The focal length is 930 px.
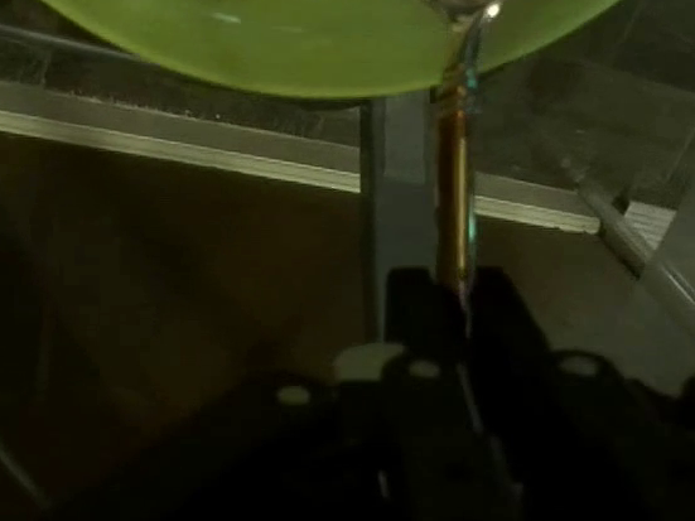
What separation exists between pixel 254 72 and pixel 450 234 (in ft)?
0.197

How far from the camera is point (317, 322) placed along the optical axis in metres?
0.738

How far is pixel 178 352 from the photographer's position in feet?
2.147

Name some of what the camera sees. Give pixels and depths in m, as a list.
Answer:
- green plate (179, 1): 0.193 m

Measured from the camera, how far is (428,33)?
203 mm

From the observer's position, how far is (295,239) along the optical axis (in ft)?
2.741

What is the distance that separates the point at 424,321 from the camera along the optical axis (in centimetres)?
14.8

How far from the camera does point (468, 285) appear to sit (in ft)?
0.539

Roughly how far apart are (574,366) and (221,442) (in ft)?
0.168

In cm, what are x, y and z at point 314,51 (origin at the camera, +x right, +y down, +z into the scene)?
(-0.7, -4.6, 20.2)

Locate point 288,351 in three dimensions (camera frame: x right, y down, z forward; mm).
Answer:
(-45, 68, 696)

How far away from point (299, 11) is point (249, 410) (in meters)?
0.113

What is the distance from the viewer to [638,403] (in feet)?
0.402

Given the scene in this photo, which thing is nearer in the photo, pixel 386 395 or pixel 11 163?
pixel 386 395

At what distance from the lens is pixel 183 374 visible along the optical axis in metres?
0.638

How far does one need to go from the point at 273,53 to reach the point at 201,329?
0.501 metres

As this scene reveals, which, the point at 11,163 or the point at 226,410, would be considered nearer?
the point at 226,410
